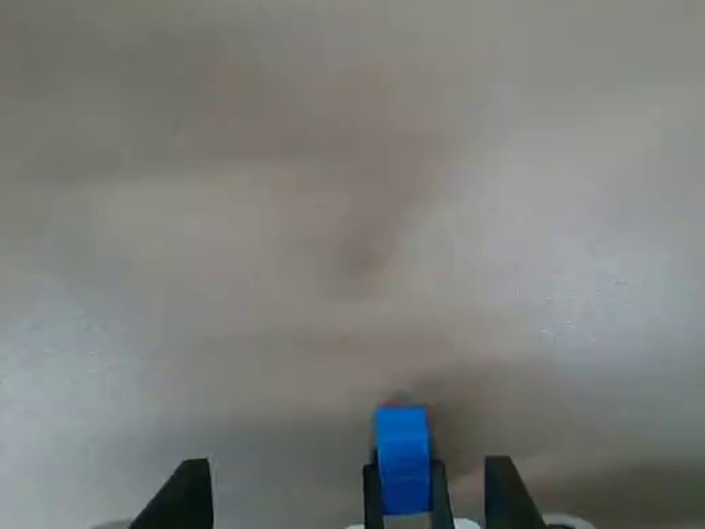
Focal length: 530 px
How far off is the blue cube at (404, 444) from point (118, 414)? 0.118 meters
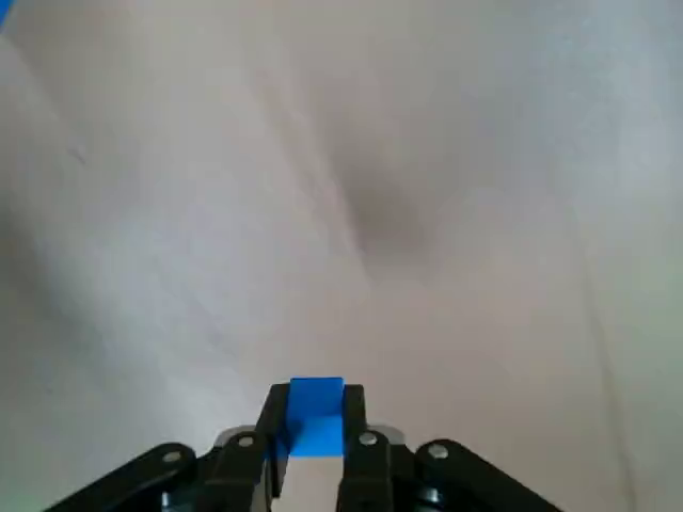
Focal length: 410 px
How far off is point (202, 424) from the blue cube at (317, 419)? 0.163 meters
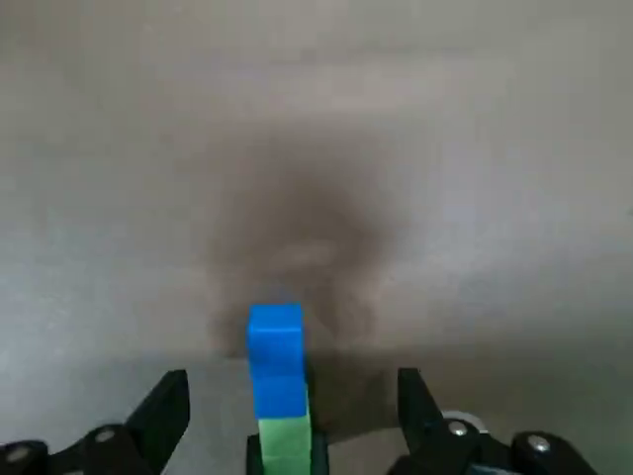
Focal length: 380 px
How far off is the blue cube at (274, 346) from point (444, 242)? 0.074 meters
